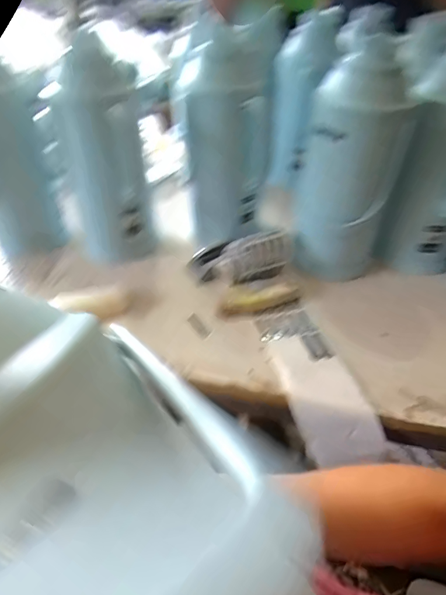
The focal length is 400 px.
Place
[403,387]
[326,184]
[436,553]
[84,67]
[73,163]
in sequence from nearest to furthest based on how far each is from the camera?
[436,553] → [403,387] → [84,67] → [73,163] → [326,184]

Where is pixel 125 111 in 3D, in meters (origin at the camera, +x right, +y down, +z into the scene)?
(-0.152, -0.289, 0.625)

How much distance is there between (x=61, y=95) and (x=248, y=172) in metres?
0.33

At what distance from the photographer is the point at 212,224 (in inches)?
30.78

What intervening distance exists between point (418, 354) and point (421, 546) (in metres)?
0.31

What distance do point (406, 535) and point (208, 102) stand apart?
62.1 centimetres

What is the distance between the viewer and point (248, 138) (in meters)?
0.67

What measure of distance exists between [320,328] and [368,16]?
0.72 metres

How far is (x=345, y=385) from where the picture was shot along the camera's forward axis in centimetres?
55.0

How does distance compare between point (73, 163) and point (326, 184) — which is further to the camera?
point (326, 184)

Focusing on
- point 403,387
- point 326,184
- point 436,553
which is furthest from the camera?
point 326,184

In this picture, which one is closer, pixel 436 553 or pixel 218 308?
pixel 436 553

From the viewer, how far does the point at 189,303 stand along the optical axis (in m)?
0.70

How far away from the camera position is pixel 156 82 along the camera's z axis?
82.21 inches

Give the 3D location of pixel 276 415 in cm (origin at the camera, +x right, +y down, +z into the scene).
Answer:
(7.4, 16.0, 54.7)

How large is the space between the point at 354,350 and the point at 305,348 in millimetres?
72

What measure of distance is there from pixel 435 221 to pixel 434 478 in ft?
1.53

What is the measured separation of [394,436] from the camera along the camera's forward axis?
528 mm

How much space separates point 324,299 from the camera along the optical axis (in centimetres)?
68.2

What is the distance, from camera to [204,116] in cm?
65.2

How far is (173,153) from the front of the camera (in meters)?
1.04

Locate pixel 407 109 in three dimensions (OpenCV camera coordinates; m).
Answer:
(0.265, -0.270, 0.577)

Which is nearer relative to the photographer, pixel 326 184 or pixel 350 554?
pixel 350 554
